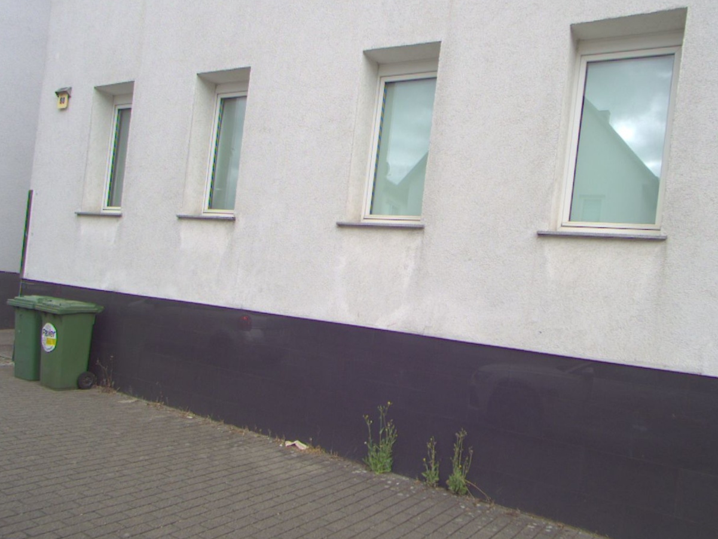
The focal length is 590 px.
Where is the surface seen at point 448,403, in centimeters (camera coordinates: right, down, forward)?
(69, 100, 448)

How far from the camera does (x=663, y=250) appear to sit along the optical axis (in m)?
3.80

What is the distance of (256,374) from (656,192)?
372cm

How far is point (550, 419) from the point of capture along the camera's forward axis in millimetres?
4020

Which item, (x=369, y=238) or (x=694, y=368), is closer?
(x=694, y=368)

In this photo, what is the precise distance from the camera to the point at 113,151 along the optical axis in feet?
25.2

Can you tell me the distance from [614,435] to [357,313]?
228cm

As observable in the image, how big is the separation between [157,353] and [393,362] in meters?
2.92

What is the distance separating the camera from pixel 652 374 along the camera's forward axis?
3.71 m

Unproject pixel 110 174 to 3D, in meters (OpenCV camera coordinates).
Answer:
(-3.06, -1.12, 7.66)

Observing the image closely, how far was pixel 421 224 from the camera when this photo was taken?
497cm

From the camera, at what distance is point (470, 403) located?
173 inches

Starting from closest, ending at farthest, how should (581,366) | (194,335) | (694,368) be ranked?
1. (694,368)
2. (581,366)
3. (194,335)

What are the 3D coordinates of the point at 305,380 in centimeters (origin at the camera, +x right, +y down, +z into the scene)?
(-47, 96, 528)

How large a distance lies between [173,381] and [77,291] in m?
2.03

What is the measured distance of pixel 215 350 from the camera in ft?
19.5

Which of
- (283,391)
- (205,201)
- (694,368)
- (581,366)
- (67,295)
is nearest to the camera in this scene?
(694,368)

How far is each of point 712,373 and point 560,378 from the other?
3.14ft

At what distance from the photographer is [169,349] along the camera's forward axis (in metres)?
6.32

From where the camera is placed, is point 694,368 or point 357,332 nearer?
point 694,368

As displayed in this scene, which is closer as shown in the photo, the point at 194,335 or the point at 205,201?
the point at 194,335

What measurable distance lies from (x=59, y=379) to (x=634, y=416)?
5743 millimetres

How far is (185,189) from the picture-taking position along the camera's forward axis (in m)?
6.52
